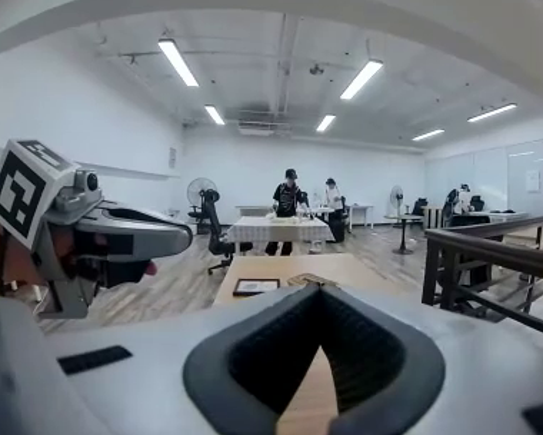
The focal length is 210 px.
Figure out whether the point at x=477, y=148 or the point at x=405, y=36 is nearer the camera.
the point at x=405, y=36
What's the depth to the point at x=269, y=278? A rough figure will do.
4 ft
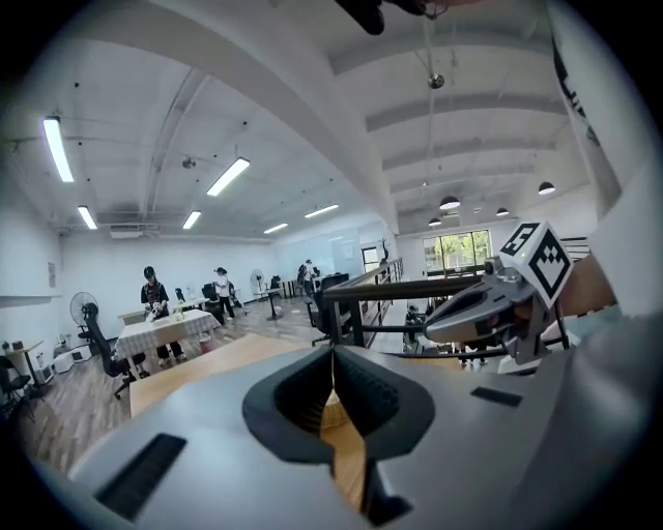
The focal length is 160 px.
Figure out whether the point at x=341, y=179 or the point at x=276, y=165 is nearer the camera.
the point at x=276, y=165
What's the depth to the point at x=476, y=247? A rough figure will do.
16 ft
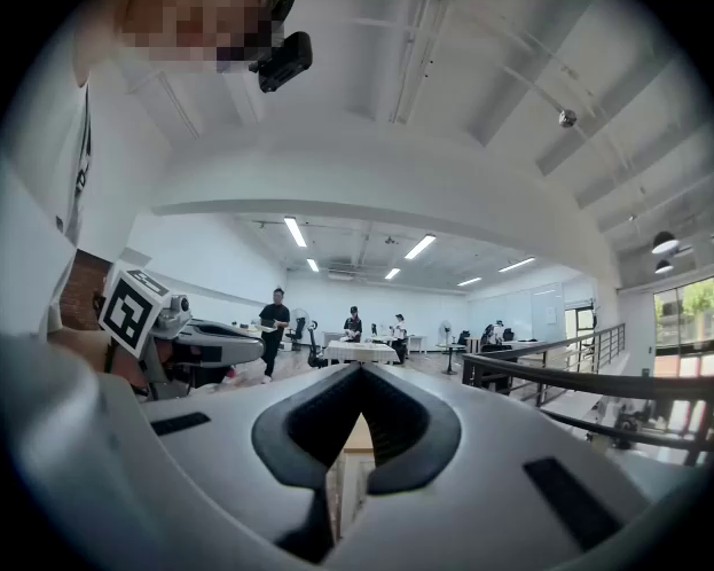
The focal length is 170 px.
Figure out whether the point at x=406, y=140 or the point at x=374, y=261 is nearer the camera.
the point at x=406, y=140
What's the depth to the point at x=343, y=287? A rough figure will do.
21 ft
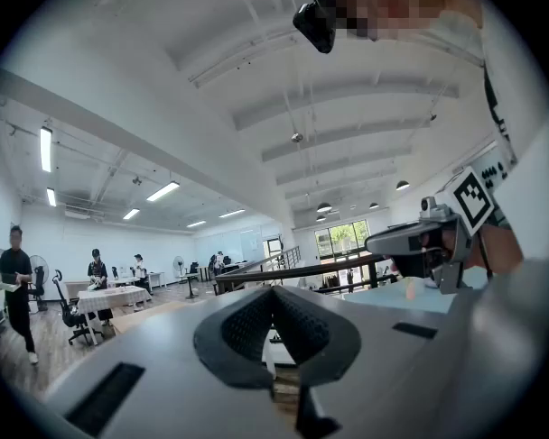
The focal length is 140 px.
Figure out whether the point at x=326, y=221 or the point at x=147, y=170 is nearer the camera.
the point at x=147, y=170
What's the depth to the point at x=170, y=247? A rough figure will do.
19 ft
